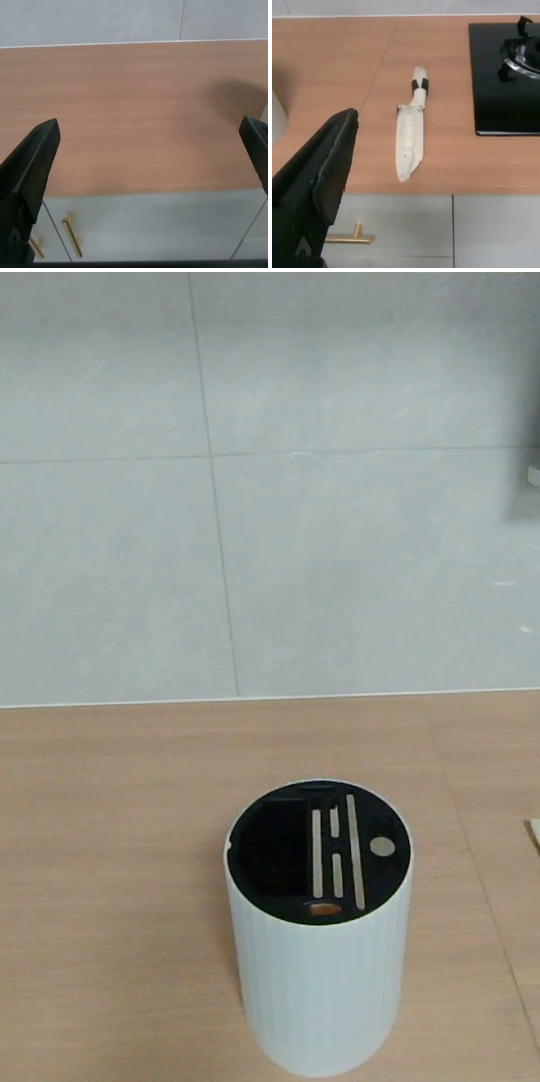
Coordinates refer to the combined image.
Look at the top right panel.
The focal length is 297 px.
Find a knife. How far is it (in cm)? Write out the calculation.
Position in the image: (410, 131)
Edges: (396, 123), (423, 125)
Apparent size = √((423 - 396)² + (125 - 123)²) = 27 px
Actual size ≈ 4.0 cm
Depth = focal length × actual size / apparent size = 297 × 4.0 / 27 = 44.0 cm
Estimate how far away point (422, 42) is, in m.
0.650
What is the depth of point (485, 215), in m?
0.485
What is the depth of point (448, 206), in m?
0.469
